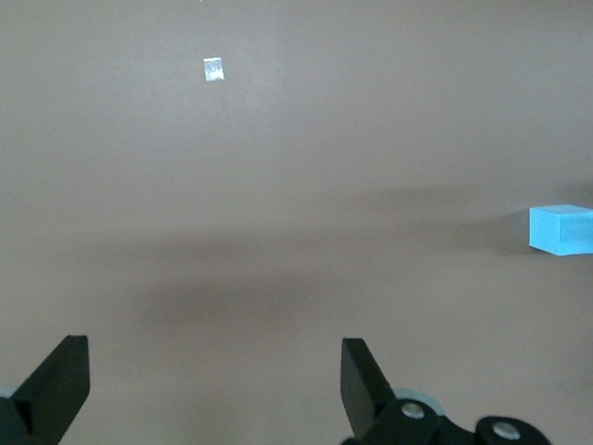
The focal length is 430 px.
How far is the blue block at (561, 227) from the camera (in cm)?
63.2
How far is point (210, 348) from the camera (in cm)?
63.4
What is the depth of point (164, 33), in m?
0.583
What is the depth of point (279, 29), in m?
0.591
